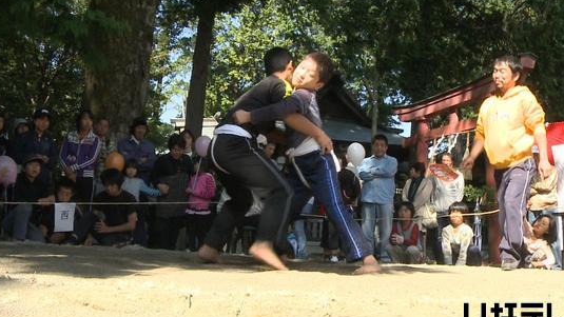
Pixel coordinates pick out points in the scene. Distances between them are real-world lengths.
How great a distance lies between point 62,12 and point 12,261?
366 cm

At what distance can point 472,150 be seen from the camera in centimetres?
754

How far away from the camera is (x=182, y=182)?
10.5 meters

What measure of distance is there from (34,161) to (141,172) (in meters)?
1.61

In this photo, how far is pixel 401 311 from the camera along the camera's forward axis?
4.35 m

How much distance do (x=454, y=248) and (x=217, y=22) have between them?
3406 centimetres

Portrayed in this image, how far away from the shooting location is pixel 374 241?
10.6 m

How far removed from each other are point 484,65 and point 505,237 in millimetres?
14781

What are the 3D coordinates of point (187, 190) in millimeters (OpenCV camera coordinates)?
(-1272, 424, 10481)

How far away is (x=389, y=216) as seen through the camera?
10470 mm

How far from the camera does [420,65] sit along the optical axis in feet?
67.6

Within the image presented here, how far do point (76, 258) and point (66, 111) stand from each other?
1931 centimetres

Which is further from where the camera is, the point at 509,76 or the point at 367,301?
the point at 509,76

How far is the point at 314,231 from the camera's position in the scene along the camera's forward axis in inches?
703

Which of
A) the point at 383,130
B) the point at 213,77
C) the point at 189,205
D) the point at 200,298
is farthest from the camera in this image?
the point at 213,77

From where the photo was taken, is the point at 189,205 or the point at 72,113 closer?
the point at 189,205

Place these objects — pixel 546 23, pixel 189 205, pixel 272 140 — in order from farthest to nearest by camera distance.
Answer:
1. pixel 546 23
2. pixel 189 205
3. pixel 272 140

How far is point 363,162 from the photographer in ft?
35.7

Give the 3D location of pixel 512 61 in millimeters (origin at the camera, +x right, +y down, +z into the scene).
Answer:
(2120, -891, 7117)

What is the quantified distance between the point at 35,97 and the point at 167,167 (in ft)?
52.6

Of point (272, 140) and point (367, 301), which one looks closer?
point (367, 301)

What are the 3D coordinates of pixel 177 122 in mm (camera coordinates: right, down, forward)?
(-7628, -2622, 57114)

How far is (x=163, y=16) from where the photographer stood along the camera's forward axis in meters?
21.9
